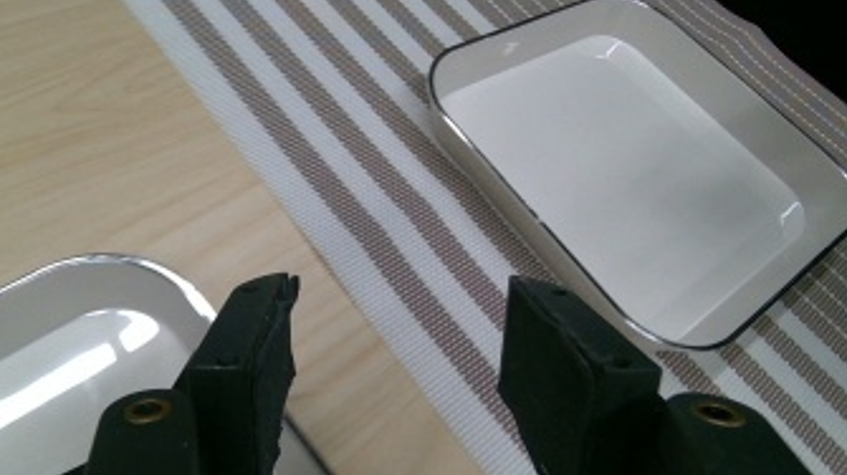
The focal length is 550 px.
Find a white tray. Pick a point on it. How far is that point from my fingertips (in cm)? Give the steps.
Where the fingertips would meet: at (403, 324), depth ≈ 11.2 cm
White tray: at (678, 203), depth ≈ 23.6 cm
Ahead = object depth - fingertip depth = 23.6 - 11.2 = 12.4 cm
Right of the fingertips ≈ 13.2 cm
Down from the fingertips ≈ -4.5 cm
Straight-line distance = sqrt(ahead^2 + right^2 + down^2) = sqrt(12.4^2 + 13.2^2 + (-4.5)^2) = 18.7 cm
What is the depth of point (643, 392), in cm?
7.2
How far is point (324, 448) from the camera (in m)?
0.16
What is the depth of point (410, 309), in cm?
18.7
